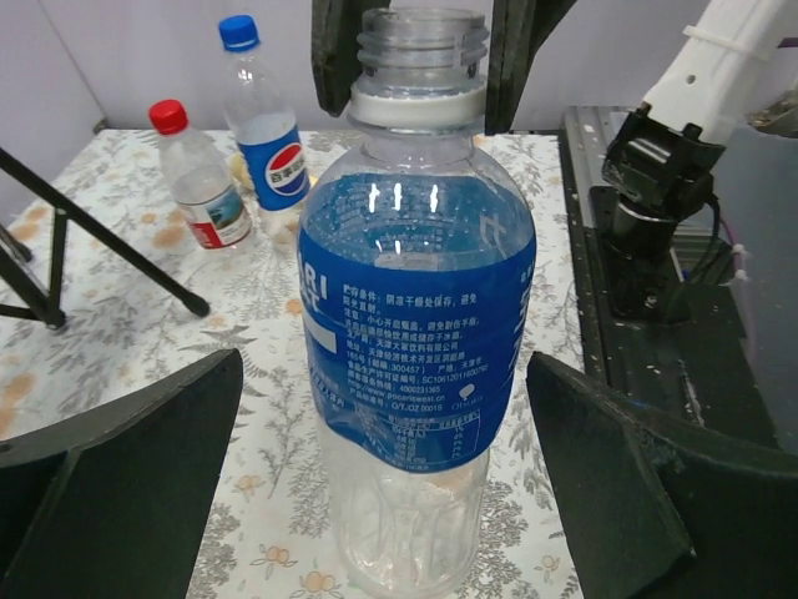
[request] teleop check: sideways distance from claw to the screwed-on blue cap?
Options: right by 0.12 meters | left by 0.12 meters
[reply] left by 0.12 meters
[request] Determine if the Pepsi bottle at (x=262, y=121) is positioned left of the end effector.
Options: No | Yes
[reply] Yes
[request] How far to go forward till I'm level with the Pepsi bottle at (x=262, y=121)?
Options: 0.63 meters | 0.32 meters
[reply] 0.32 meters
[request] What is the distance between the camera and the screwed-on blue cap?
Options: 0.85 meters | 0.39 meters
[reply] 0.39 meters
